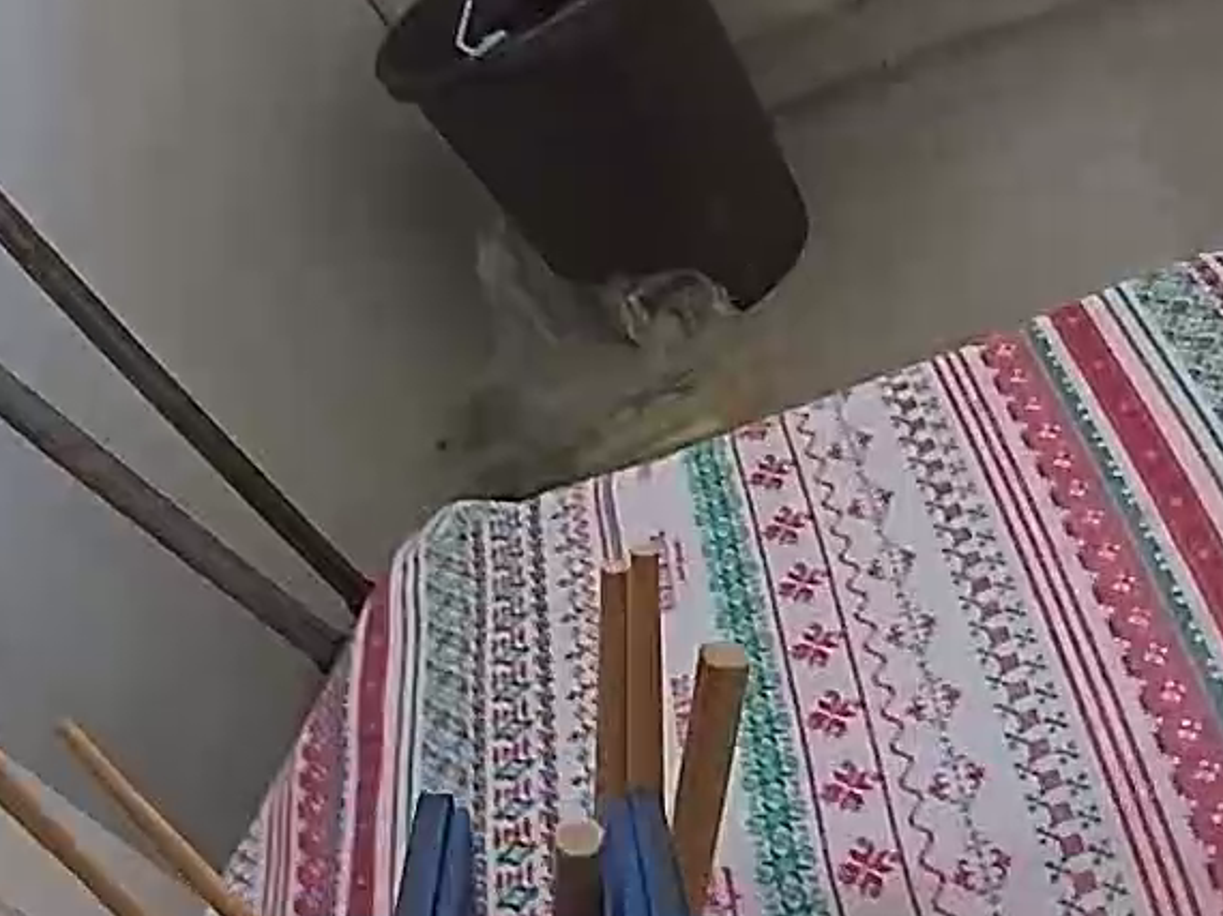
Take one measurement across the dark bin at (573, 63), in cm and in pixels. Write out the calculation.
Real span ~ 21.2 cm
Edge pixels: (483, 182), (742, 67)
Apparent span = sqrt((742 - 483)**2 + (182 - 67)**2) = 283 px
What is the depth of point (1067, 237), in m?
0.892
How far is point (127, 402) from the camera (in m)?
0.772
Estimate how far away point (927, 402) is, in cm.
46.8
